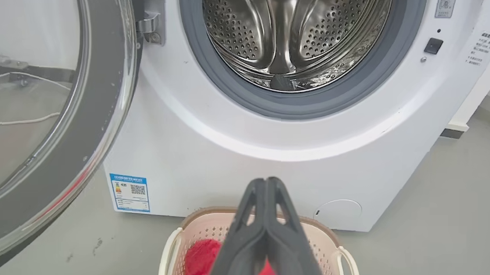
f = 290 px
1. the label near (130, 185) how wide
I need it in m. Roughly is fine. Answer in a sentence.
The estimated width of the label near (130, 185) is 0.07 m.
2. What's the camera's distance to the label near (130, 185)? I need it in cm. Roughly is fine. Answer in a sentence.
The camera sees the label near (130, 185) at a depth of 57 cm.
